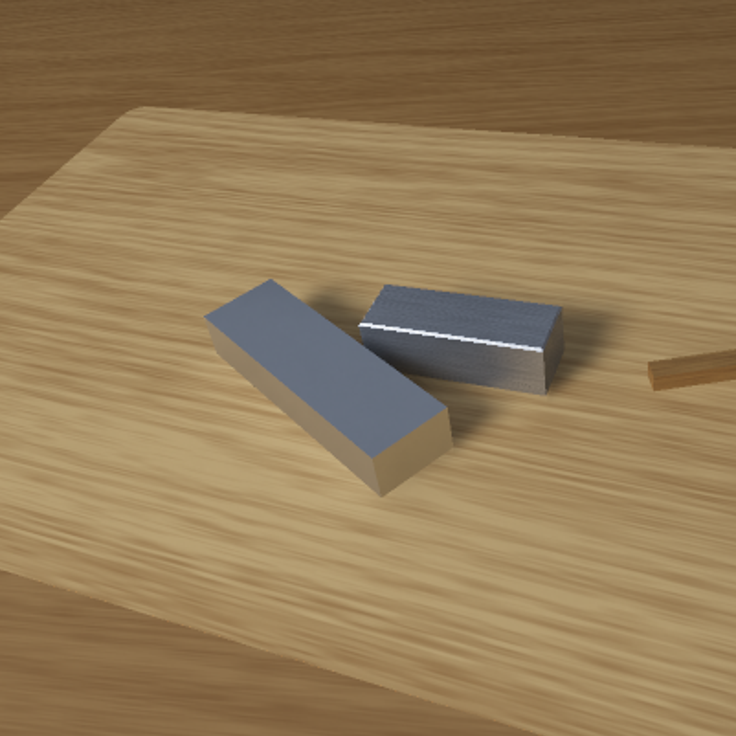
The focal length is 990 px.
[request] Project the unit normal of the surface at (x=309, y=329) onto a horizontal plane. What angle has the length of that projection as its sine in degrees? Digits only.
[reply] 0
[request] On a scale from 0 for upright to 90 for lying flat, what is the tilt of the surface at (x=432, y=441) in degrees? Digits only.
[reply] 0
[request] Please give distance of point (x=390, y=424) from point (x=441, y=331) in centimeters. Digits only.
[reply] 5
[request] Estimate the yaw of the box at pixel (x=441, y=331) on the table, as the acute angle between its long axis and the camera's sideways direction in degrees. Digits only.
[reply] 23
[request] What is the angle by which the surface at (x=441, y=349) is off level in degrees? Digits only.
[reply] 90
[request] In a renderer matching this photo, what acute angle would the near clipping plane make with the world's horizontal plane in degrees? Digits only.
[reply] 49
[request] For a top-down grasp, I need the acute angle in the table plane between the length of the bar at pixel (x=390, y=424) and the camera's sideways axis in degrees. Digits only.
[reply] 53
